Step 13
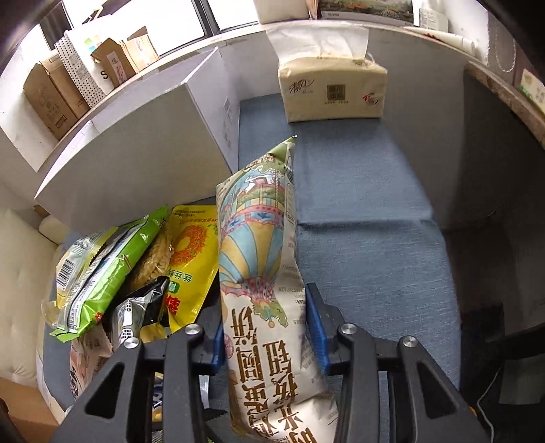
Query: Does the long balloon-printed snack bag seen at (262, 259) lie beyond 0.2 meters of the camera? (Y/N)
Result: N
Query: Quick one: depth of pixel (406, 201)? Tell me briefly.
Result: Looks like 0.160 meters.
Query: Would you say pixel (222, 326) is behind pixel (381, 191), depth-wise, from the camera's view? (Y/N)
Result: N
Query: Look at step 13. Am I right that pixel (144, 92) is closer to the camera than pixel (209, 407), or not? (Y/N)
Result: N
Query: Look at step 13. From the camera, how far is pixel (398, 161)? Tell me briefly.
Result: 0.184 meters or so.
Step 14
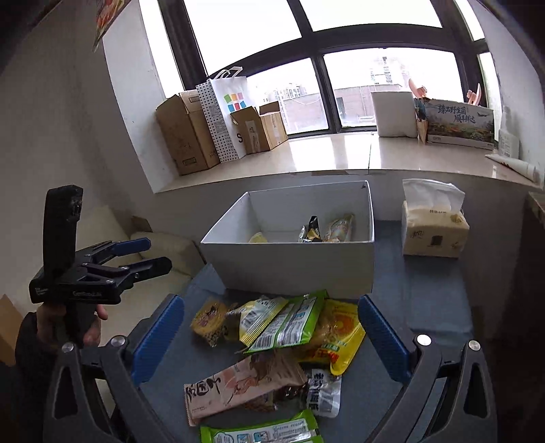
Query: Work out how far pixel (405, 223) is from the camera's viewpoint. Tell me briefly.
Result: 0.339 meters from the camera.
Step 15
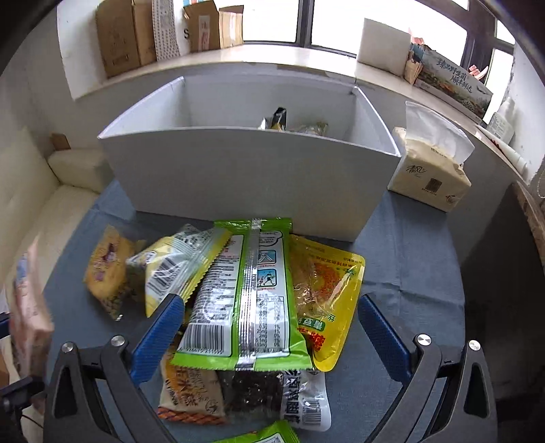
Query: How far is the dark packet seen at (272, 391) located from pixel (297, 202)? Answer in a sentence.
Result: The distance is about 0.163 meters.
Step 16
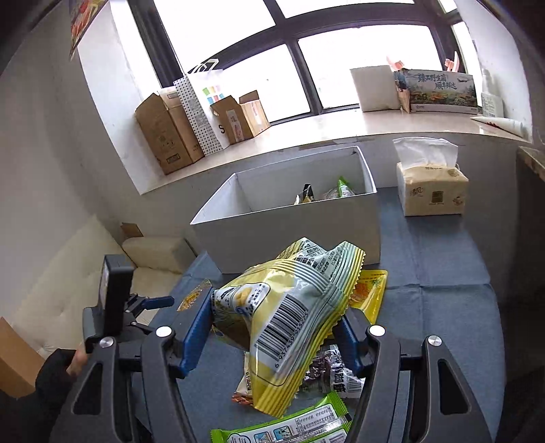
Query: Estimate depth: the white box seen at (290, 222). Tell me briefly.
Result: Maybe 0.276 meters.
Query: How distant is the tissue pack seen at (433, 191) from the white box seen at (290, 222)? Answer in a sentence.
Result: That's roughly 0.265 meters.
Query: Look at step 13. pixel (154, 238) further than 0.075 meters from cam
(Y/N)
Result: Y
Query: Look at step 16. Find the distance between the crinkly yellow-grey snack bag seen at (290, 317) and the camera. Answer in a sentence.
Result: It's roughly 0.079 meters from the lens.
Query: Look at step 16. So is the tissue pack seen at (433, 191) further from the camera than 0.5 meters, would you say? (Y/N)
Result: N
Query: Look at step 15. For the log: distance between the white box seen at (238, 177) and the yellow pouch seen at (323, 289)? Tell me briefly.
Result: ~0.123 meters
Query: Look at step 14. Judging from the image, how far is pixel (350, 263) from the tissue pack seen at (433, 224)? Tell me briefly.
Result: About 0.187 meters apart.
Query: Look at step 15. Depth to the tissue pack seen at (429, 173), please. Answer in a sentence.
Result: It's roughly 0.225 meters from the lens.
